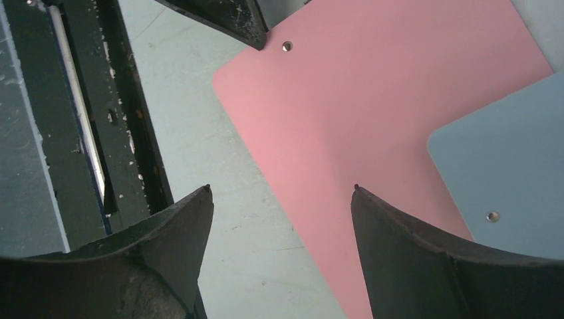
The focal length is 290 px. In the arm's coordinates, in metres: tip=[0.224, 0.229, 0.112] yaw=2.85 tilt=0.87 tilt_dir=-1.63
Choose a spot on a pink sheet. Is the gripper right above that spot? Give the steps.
Pink sheet: at (372, 113)
Going straight down, the gripper lands at: (312, 173)
Gap right in the image: about 0.048 m
Gap up in the image: about 0.049 m
Image right, in the arm's axes = (cos(yaw), sin(yaw)) = (cos(2.85), sin(2.85)) = (-0.958, 0.287)
Image up, in the arm's axes = (-sin(yaw), cos(yaw)) = (-0.287, -0.958)
Move = gap right * image right + gap up * image up = 0.048 * (-0.958, 0.287) + 0.049 * (-0.287, -0.958) = (-0.060, -0.033) m
Target = tip + move = (0.224, 0.229) + (-0.060, -0.033) = (0.164, 0.196) m
Distance to move = sqrt((-0.060)^2 + (-0.033)^2) = 0.068 m
Lined up (within 0.02 m)? 0.068 >= 0.02, so no
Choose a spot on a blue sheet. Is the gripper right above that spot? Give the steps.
Blue sheet: at (505, 166)
Going straight down, the gripper lands at: (312, 173)
Gap right in the image: about 0.139 m
Gap up in the image: about 0.009 m
Image right, in the arm's axes = (cos(yaw), sin(yaw)) = (cos(2.85), sin(2.85)) = (-0.958, 0.287)
Image up, in the arm's axes = (-sin(yaw), cos(yaw)) = (-0.287, -0.958)
Move = gap right * image right + gap up * image up = 0.139 * (-0.958, 0.287) + 0.009 * (-0.287, -0.958) = (-0.136, 0.031) m
Target = tip + move = (0.224, 0.229) + (-0.136, 0.031) = (0.088, 0.260) m
Distance to move = sqrt((-0.136)^2 + 0.031^2) = 0.139 m
Lined up (within 0.02 m)? 0.139 >= 0.02, so no
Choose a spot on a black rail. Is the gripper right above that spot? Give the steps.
Black rail: at (126, 100)
Going straight down, the gripper lands at: (312, 173)
Gap right in the image: about -0.195 m
Gap up in the image: about 0.070 m
Image right, in the arm's axes = (cos(yaw), sin(yaw)) = (cos(2.85), sin(2.85)) = (-0.958, 0.287)
Image up, in the arm's axes = (-sin(yaw), cos(yaw)) = (-0.287, -0.958)
Move = gap right * image right + gap up * image up = -0.195 * (-0.958, 0.287) + 0.070 * (-0.287, -0.958) = (0.167, -0.123) m
Target = tip + move = (0.224, 0.229) + (0.167, -0.123) = (0.391, 0.106) m
Distance to move = sqrt(0.167^2 + (-0.123)^2) = 0.207 m
Lined up (within 0.02 m)? 0.207 >= 0.02, so no
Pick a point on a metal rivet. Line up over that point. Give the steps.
Metal rivet: at (286, 46)
Going straight down, the gripper lands at: (312, 173)
Gap right in the image: about -0.018 m
Gap up in the image: about 0.102 m
Image right, in the arm's axes = (cos(yaw), sin(yaw)) = (cos(2.85), sin(2.85)) = (-0.958, 0.287)
Image up, in the arm's axes = (-sin(yaw), cos(yaw)) = (-0.287, -0.958)
Move = gap right * image right + gap up * image up = -0.018 * (-0.958, 0.287) + 0.102 * (-0.287, -0.958) = (-0.012, -0.103) m
Target = tip + move = (0.224, 0.229) + (-0.012, -0.103) = (0.212, 0.126) m
Distance to move = sqrt((-0.012)^2 + (-0.103)^2) = 0.104 m
Already lined up (within 0.02 m)? 0.104 >= 0.02, so no
